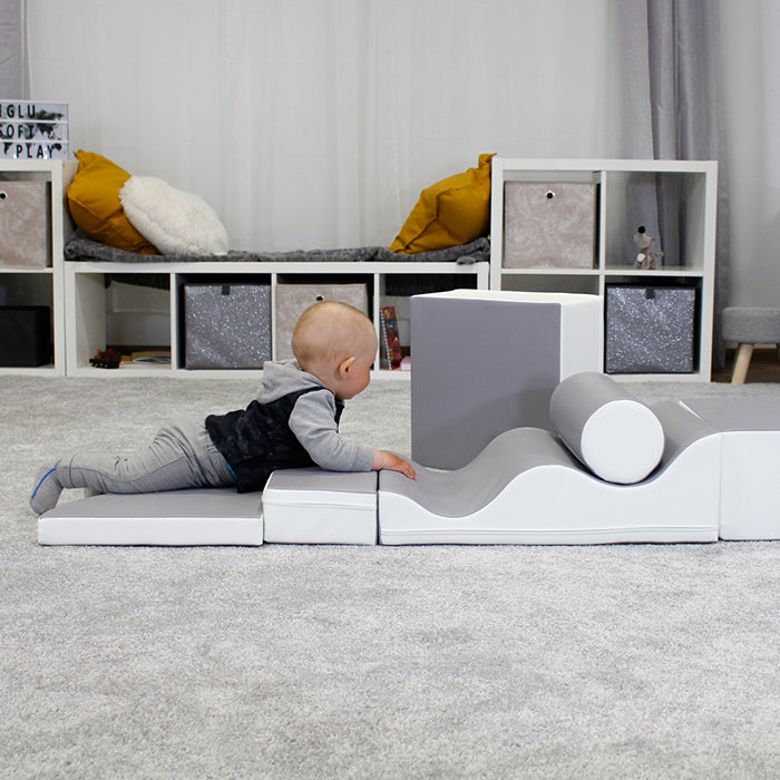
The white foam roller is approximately 0.2 m in width.
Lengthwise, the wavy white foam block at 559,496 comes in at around 0.8 m.
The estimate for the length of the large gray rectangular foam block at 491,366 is 0.6 m.
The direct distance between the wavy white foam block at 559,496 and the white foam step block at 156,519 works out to 0.9 m.
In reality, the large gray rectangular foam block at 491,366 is 0.5 m wide.
